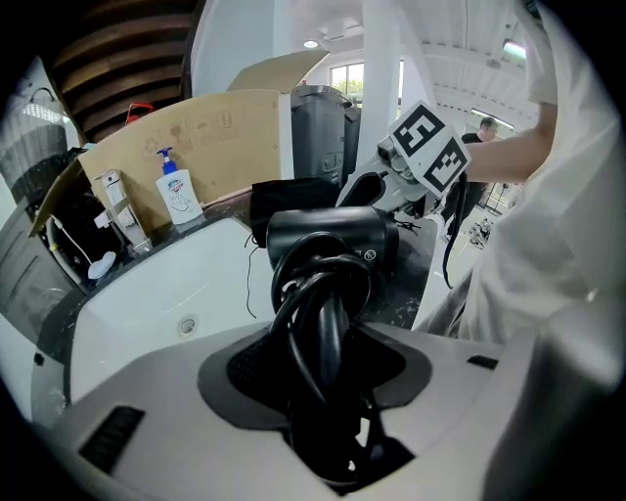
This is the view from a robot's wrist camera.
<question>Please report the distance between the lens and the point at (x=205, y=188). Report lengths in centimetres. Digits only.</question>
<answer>32.3</answer>
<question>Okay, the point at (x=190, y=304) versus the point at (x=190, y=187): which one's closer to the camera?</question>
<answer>point at (x=190, y=304)</answer>
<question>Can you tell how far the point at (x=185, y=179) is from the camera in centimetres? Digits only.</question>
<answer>24.2</answer>
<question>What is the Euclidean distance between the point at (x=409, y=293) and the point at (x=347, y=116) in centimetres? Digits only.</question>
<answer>160.5</answer>
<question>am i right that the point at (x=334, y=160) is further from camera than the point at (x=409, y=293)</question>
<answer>yep</answer>
